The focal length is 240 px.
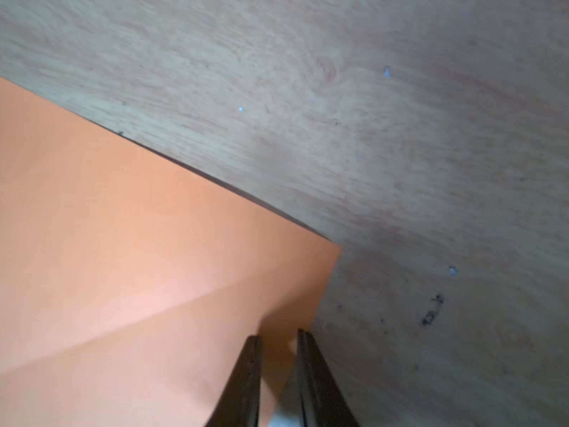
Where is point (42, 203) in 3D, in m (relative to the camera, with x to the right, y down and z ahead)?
(-0.109, -0.004, 0.102)

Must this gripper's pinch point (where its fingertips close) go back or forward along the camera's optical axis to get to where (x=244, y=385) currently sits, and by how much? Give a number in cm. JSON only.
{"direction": "back", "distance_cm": 2.8}

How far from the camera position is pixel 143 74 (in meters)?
0.110

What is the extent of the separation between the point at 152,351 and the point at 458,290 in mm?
126

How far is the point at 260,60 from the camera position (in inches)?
4.33

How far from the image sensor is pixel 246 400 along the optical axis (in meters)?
0.063

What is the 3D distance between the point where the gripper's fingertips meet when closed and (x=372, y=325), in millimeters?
40

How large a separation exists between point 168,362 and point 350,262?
0.084 metres

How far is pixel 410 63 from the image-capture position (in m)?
0.109

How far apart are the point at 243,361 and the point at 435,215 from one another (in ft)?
0.298

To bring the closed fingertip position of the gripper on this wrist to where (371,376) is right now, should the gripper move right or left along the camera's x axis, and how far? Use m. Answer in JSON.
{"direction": "right", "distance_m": 0.038}

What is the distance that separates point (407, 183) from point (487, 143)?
37mm

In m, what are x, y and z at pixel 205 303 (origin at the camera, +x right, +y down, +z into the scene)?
(-0.033, 0.035, 0.098)

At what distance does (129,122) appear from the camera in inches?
4.22

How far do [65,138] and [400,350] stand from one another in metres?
0.169

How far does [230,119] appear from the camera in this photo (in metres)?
0.107

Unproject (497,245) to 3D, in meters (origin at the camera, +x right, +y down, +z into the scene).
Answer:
(0.085, 0.012, 0.101)

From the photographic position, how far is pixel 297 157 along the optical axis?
105 millimetres

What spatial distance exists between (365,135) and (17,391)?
17.9 centimetres

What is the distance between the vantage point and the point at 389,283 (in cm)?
9.9

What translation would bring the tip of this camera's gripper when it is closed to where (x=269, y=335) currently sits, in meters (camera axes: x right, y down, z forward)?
(-0.002, -0.004, 0.001)

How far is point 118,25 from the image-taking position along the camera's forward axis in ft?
0.369
